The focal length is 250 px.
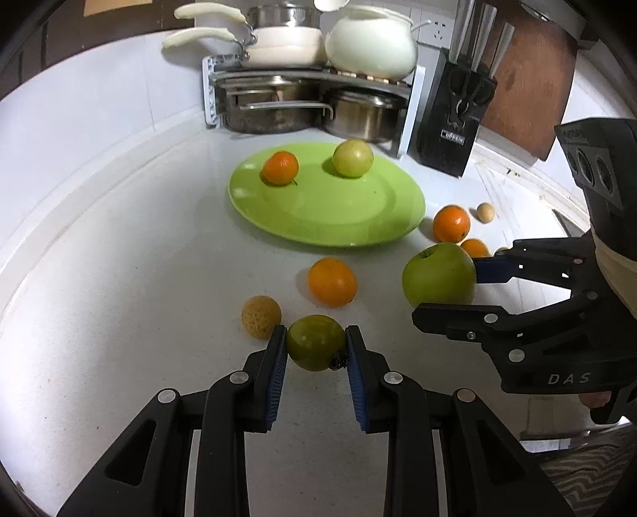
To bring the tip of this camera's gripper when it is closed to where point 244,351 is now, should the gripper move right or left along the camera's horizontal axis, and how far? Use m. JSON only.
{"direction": "left", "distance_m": 0.046}

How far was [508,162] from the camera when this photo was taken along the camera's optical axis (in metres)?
0.41

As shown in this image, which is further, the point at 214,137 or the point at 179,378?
the point at 214,137

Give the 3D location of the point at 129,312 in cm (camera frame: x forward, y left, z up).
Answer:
(15.3, 14.9, -3.4)

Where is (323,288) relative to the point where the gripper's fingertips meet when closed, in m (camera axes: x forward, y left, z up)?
(0.030, -0.005, 0.023)

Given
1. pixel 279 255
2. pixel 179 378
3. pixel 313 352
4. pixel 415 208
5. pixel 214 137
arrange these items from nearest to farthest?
pixel 313 352 < pixel 179 378 < pixel 279 255 < pixel 415 208 < pixel 214 137

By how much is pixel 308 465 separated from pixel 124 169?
1.463ft

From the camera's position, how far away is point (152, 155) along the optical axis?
1.071 ft

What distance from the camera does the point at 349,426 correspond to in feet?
0.40

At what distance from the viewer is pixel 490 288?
0.20m

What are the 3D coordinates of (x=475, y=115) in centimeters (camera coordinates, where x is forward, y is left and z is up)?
(26.8, -25.2, 24.6)

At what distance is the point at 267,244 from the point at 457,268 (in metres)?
0.15

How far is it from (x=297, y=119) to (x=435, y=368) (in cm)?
44.1

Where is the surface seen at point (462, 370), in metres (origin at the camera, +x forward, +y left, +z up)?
(0.145, -0.107, -0.073)

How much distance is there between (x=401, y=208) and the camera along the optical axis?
0.24m

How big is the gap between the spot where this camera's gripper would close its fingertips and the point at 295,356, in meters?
0.02

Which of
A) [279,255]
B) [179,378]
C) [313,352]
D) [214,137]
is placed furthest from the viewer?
[214,137]

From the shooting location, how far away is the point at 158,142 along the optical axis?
12.83 inches

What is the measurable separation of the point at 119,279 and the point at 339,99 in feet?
1.38

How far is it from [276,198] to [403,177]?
163 millimetres

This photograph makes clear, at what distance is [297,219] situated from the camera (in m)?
0.22

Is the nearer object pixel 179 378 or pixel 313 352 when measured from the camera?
pixel 313 352

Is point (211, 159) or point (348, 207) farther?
point (211, 159)

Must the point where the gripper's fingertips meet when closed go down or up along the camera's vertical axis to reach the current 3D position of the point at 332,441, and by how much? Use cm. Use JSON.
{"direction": "down", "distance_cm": 6.3}

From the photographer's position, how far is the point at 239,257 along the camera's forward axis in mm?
200

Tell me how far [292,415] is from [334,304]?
77 mm

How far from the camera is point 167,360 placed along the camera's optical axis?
0.446ft
